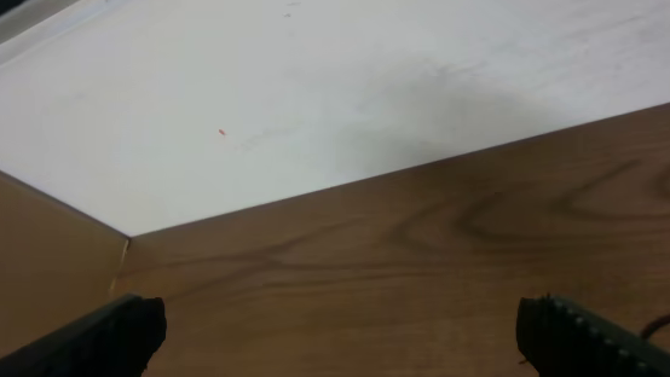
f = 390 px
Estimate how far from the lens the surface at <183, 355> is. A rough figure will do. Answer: about 558 mm
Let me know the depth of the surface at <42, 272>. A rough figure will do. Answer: about 608 mm
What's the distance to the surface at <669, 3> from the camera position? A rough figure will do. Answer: about 343 mm
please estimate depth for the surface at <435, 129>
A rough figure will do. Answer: about 490 mm
